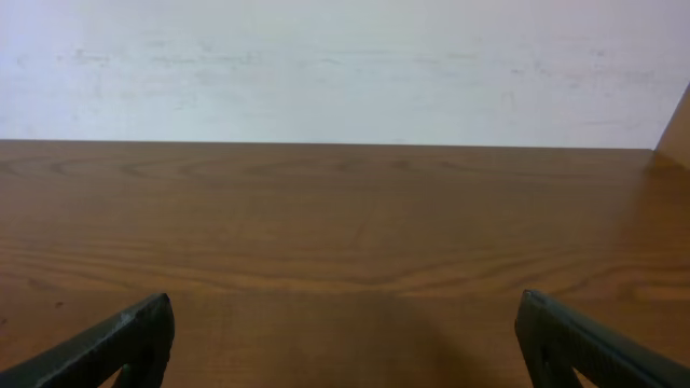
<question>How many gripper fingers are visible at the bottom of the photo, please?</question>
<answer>Two fingers.</answer>
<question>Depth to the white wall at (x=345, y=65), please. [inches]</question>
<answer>around 20.8 in</answer>
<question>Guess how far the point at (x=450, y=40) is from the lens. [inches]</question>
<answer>around 19.8 in</answer>
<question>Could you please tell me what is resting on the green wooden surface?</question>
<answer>The wooden surface is actually brown, not green, and nothing is resting on it.</answer>
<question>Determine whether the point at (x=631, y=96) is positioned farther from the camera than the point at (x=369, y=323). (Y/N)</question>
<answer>Y</answer>
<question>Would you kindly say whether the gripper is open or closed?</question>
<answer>It is open.</answer>
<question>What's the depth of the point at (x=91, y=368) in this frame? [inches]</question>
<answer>around 2.6 in</answer>
